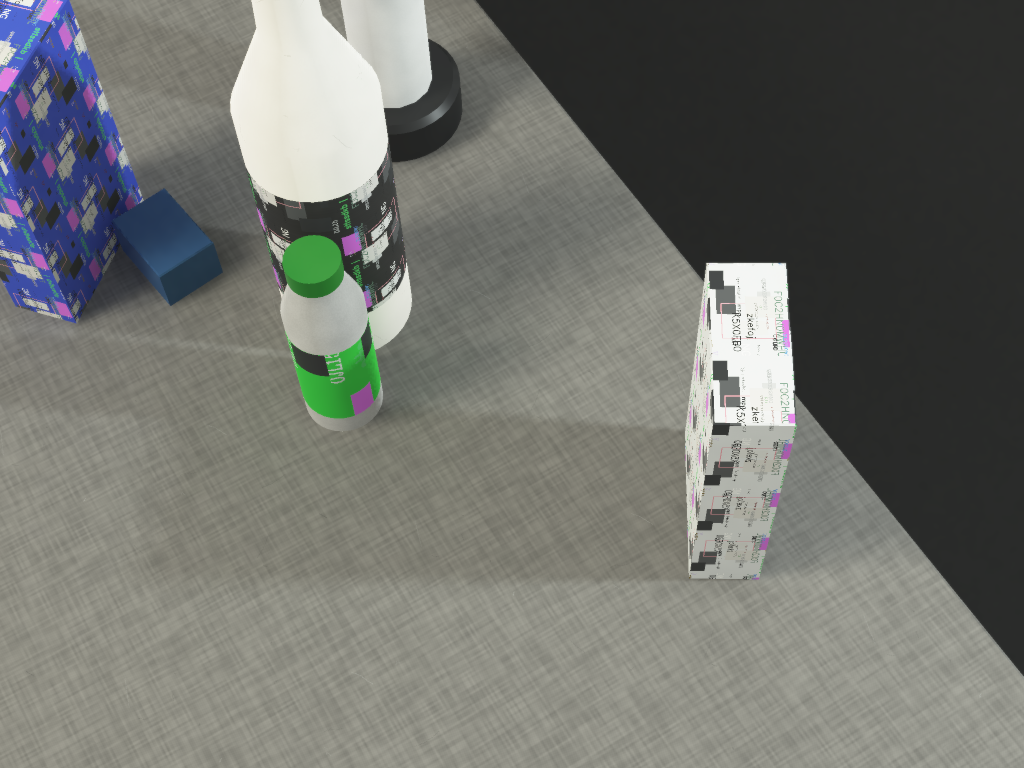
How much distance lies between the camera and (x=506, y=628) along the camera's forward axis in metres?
0.87

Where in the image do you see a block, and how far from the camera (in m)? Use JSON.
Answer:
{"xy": [167, 246], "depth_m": 0.961}

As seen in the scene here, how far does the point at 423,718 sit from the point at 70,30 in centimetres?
41.3

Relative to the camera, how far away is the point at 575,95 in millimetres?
2040

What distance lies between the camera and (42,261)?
0.92 meters

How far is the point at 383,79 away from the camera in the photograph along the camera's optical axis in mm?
984

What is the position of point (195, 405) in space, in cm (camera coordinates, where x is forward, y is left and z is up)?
(94.2, 18.4, -1.2)

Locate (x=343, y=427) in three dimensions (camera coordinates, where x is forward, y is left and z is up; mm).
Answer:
(927, 96, -25)

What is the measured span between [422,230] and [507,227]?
2.06 inches

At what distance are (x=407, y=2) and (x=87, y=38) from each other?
27.3 cm

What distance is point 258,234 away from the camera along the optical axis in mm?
1003

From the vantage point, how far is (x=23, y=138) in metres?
0.86

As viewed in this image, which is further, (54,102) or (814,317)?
(814,317)

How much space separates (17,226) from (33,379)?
10.4 centimetres

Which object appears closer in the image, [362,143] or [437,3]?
[362,143]

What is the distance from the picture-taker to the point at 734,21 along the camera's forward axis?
2095 mm

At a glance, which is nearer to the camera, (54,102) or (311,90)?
(311,90)

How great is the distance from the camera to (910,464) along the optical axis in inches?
69.35
